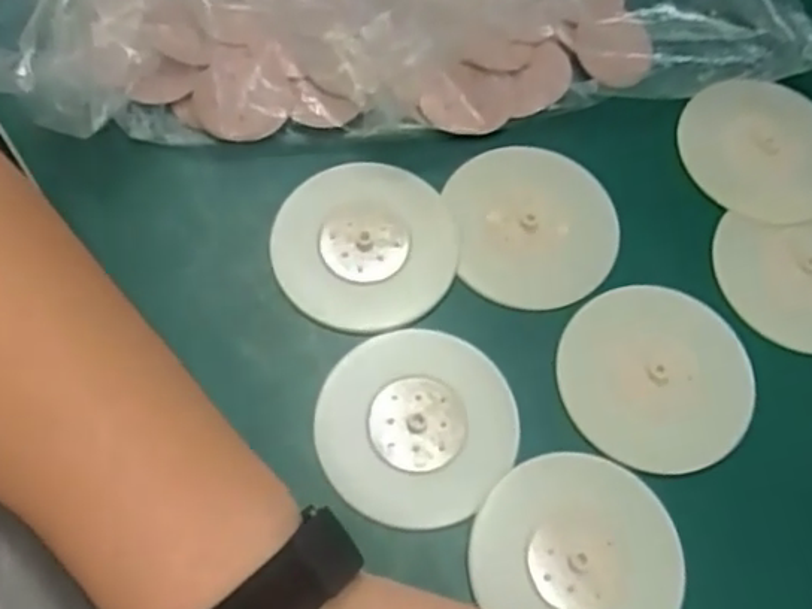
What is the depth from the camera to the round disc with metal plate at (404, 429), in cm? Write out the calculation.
Edge pixels: (313, 429), (520, 429)
True span across the view ≈ 8.9 cm
Apparent span = 520 − 313 = 207 px
Focal length ≈ 840 px
Distance = focal length × true span / apparent span = 840 × 8.9 / 207 = 36.1 cm
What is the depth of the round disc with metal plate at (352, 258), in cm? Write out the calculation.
Edge pixels: (269, 248), (457, 248)
True span across the view ≈ 8.8 cm
Apparent span = 457 − 269 = 188 px
Distance = focal length × true span / apparent span = 840 × 8.8 / 188 = 39.3 cm
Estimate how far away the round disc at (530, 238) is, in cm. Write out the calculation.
Edge pixels: (457, 228), (620, 228)
True span across the view ≈ 7.9 cm
Apparent span = 620 − 457 = 163 px
Distance = focal length × true span / apparent span = 840 × 7.9 / 163 = 40.7 cm
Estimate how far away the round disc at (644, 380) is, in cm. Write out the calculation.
Edge pixels: (555, 379), (754, 379)
True span across the view ≈ 8.8 cm
Apparent span = 754 − 555 = 199 px
Distance = focal length × true span / apparent span = 840 × 8.8 / 199 = 37.1 cm
